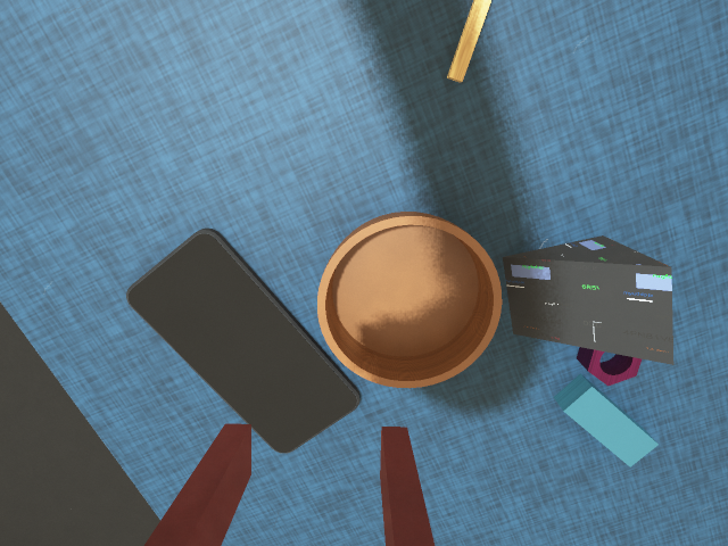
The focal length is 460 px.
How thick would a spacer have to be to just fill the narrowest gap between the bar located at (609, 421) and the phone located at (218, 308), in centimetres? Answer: 13.4
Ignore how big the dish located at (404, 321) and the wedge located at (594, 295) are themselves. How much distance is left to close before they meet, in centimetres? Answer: 1.4
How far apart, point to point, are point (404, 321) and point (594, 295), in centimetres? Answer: 11.1
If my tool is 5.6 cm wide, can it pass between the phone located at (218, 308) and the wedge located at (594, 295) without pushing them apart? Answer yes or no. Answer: yes
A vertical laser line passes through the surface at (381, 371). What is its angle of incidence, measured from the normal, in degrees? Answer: 86
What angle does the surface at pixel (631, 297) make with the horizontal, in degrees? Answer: 47
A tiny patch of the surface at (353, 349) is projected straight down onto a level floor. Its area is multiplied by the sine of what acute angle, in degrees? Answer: 5
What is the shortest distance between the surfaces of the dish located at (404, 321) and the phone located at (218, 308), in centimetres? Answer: 1.7
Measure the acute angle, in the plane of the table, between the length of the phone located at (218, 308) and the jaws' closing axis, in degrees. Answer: 51
